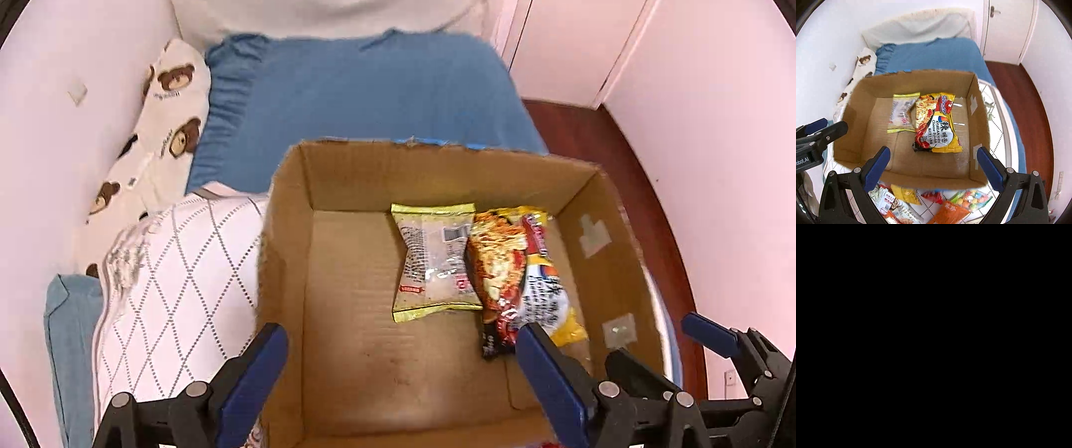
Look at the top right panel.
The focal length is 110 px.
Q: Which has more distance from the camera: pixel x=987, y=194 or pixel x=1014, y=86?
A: Pixel x=1014, y=86.
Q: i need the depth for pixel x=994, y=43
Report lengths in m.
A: Approx. 1.143 m.
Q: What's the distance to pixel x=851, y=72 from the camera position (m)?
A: Approx. 1.025 m.
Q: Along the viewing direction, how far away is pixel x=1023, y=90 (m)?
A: Approx. 1.051 m.
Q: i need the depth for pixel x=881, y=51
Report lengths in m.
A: Approx. 1.262 m.
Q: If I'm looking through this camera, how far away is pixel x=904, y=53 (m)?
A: Approx. 1.213 m.
